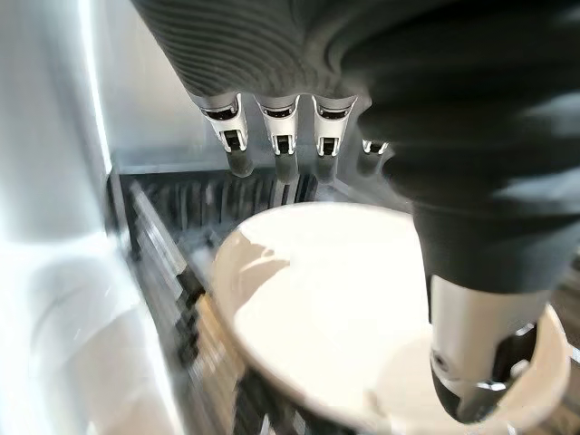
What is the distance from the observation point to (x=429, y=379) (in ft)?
0.60

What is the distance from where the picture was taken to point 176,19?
64 millimetres

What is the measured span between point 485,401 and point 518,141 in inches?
2.86

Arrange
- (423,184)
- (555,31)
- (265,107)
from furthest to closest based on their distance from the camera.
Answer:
(265,107) > (423,184) > (555,31)

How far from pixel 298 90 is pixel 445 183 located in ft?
0.17

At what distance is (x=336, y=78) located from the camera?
6.9 cm

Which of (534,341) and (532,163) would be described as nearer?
(532,163)

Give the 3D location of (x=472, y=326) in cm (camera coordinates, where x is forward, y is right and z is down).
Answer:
(6.8, 4.2, 2.2)

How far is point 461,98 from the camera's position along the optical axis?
0.05 metres

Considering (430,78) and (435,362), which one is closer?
(430,78)

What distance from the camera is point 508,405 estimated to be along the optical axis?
0.16m

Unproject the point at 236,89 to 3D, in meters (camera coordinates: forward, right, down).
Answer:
(0.090, -0.019, -0.046)

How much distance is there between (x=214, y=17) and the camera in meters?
0.06

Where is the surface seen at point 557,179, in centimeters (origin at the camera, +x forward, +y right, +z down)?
(4.8, 4.5, -0.9)

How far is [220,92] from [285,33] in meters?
0.04

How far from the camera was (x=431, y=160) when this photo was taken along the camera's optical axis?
0.187 feet

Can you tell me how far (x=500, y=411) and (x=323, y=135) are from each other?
180mm

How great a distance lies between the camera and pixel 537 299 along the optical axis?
6.0 centimetres

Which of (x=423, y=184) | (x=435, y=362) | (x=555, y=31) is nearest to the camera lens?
(x=555, y=31)

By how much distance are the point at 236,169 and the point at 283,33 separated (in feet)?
0.37

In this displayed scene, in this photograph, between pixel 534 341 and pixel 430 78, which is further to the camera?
pixel 534 341

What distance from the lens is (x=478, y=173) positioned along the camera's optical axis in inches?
2.02

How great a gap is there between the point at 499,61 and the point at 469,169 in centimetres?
1.7
